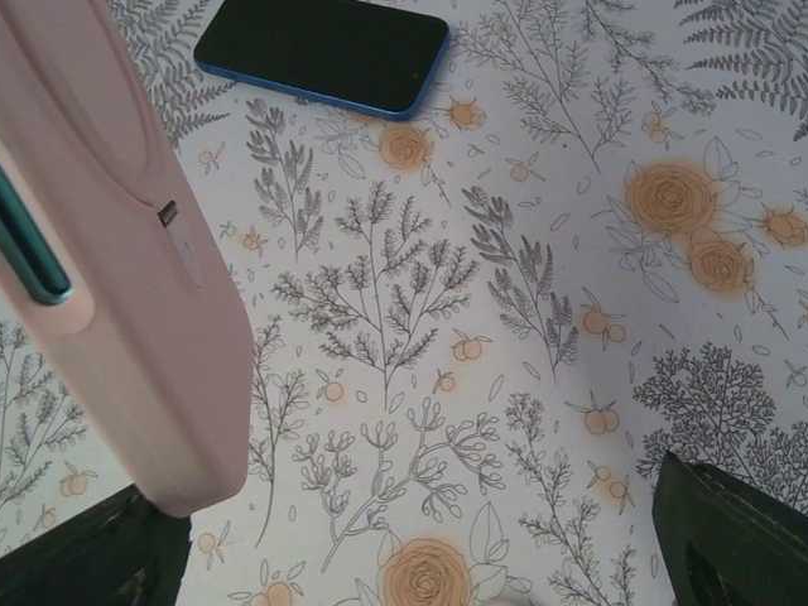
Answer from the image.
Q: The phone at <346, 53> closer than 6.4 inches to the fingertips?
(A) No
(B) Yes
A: A
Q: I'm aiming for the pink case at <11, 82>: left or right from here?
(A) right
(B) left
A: B
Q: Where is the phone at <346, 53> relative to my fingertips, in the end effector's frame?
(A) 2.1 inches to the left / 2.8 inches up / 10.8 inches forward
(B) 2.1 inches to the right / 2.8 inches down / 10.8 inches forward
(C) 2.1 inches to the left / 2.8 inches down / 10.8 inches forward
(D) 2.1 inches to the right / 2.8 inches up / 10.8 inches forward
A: A
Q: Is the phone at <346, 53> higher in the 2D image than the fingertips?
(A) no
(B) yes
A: B
